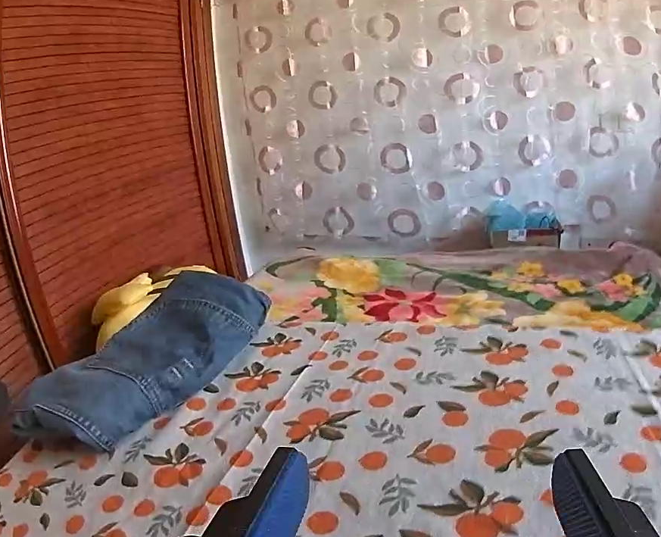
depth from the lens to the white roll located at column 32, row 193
I can't see the white roll here.
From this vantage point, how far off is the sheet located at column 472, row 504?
The camera is 11.9 inches from the sheet located at column 472, row 504.
